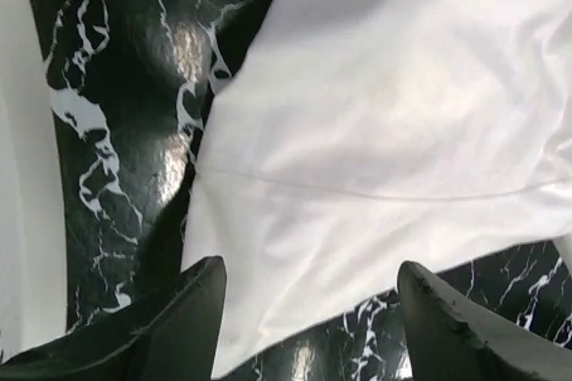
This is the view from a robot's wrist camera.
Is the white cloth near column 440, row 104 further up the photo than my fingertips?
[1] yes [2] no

1

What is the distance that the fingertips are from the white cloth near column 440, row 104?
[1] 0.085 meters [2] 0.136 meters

2

